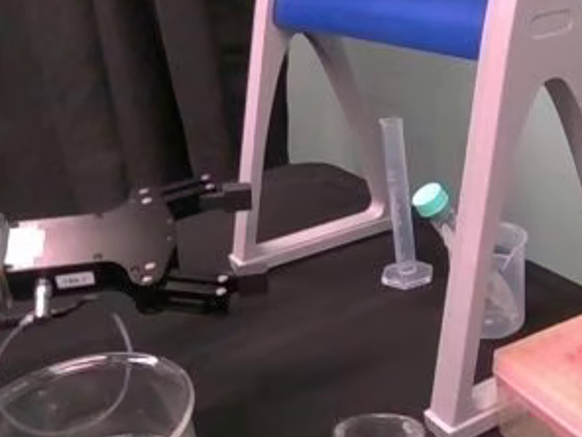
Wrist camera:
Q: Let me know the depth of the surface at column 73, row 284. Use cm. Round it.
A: Around 46 cm.
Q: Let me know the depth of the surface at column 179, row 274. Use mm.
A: 445 mm, roughly.
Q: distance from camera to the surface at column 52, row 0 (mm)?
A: The surface at column 52, row 0 sits about 1170 mm away.
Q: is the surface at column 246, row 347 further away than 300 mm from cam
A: Yes.
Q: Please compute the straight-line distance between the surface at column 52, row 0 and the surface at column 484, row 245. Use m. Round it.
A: It comes to 0.96 m.
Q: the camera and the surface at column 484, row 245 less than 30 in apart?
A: Yes.
